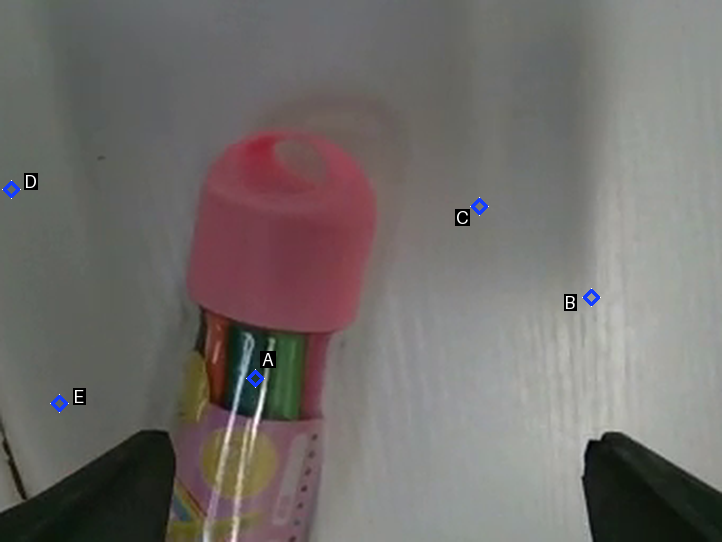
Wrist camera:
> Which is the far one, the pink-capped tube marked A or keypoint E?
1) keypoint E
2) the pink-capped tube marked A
1
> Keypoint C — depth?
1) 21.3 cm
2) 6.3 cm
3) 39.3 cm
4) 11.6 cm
1
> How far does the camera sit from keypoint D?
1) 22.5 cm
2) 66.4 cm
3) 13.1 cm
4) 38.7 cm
1
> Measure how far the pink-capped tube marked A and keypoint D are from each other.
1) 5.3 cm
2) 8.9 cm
2
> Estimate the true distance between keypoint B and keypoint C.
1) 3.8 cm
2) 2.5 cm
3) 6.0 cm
1
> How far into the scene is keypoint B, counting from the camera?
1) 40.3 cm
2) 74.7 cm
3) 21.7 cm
3
